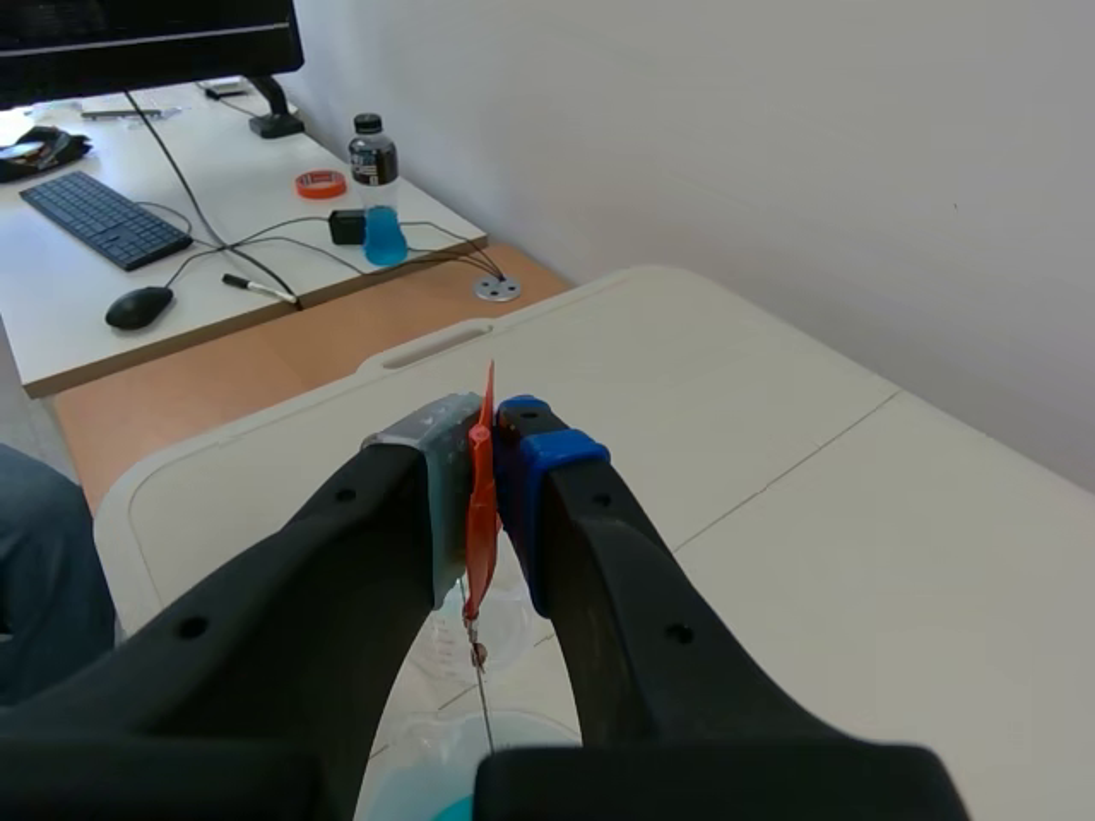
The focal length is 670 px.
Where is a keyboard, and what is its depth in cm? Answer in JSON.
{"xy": [89, 209], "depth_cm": 117.9}
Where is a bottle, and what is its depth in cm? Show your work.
Pixel: (373, 161)
Edges: (367, 113), (389, 263)
Size in the image = √((389 − 367)² + (263 − 113)²) = 152 px
Physical size ≈ 23.1 cm
Distance = focal length × physical size ÷ size in the image = 670 × 23.1 ÷ 152 = 101.8 cm
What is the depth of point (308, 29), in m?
1.479
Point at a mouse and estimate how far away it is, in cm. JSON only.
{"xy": [134, 308], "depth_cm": 93.1}
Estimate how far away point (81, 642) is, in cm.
105.0
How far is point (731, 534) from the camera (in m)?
0.426
